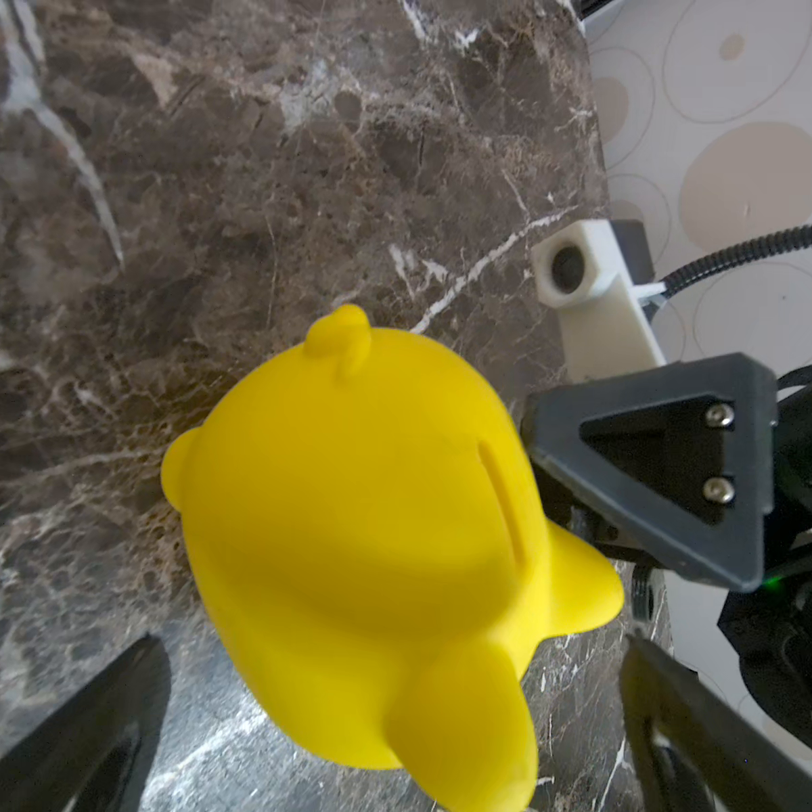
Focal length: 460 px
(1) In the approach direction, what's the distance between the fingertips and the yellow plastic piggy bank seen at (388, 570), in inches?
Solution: Close to 0.3 in.
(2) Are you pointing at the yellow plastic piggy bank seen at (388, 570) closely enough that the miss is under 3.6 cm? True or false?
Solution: true
